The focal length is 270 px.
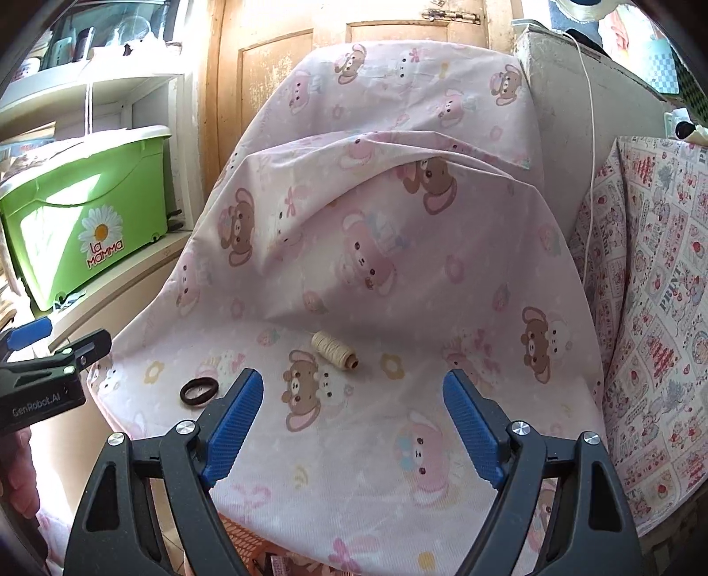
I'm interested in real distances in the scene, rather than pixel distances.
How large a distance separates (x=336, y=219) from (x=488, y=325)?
0.631ft

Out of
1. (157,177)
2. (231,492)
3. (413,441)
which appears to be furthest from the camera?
(157,177)

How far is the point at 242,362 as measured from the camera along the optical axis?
0.268 m

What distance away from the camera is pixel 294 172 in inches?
9.60

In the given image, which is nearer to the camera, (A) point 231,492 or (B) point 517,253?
(A) point 231,492

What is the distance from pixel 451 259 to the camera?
237 millimetres

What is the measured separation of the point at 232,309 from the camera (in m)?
0.325

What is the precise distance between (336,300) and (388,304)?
0.178 ft

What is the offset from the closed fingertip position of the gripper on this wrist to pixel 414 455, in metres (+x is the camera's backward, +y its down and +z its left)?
(-0.057, 0.088, -0.047)

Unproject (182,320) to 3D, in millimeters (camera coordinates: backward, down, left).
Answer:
(-299, 28, 221)

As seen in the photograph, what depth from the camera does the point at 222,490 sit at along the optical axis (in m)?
0.149

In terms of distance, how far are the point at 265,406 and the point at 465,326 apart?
0.695 ft

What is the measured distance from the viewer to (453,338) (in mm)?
275

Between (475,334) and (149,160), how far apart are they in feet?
2.271

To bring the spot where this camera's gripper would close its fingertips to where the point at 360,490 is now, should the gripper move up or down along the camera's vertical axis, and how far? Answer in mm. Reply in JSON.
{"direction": "down", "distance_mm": 102}

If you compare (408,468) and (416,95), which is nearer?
(408,468)

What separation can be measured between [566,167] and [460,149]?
21.3 cm

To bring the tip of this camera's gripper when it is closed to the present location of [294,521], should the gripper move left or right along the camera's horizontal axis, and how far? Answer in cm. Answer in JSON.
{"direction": "left", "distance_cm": 4.2}

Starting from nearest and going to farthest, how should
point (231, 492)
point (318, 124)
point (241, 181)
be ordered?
point (231, 492) → point (241, 181) → point (318, 124)

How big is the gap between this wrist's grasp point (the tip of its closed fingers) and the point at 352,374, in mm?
138

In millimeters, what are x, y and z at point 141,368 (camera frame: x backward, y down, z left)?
(-239, 82, 248)

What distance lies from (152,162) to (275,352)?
53.5 cm

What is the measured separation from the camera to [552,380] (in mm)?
241

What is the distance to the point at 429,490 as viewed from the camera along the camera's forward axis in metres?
0.159

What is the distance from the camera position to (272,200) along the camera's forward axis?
28.1cm

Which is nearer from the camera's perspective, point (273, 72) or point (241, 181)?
point (241, 181)

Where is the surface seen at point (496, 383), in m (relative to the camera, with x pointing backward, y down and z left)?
(-0.247, 0.089, -0.149)
